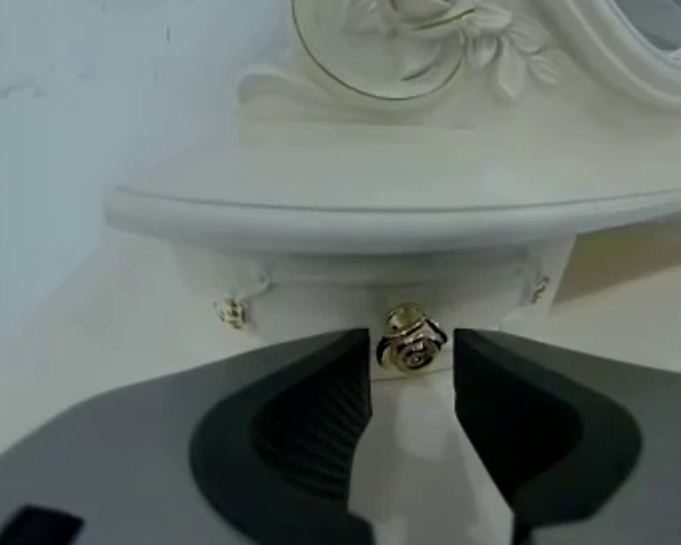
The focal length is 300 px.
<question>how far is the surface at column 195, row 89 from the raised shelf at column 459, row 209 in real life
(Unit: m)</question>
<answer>Close to 0.231 m.</answer>
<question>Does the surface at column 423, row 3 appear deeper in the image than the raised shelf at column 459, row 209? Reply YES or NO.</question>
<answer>YES</answer>
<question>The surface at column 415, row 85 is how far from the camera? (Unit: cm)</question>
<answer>The surface at column 415, row 85 sits about 16.1 cm away.</answer>
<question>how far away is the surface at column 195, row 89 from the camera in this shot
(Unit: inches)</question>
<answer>Maybe 8.0 in.</answer>
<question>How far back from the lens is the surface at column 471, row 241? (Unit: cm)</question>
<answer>Estimated at 7.9 cm.</answer>
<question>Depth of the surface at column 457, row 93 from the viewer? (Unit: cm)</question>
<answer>Somewhere near 16.5 cm.</answer>
